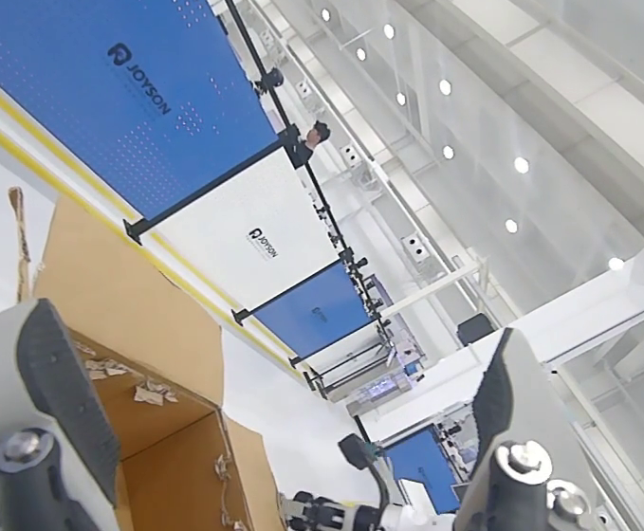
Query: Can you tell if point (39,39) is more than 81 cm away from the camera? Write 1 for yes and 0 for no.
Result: 1
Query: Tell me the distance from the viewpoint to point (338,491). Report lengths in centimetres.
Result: Estimated at 417.8 cm.
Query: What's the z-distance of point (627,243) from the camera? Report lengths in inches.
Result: It's 300.3 in away.
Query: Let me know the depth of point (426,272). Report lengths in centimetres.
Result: The camera is 873.8 cm from point (426,272).
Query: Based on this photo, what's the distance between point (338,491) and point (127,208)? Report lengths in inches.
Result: approx 128.1 in
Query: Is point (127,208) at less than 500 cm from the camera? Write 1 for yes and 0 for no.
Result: 1
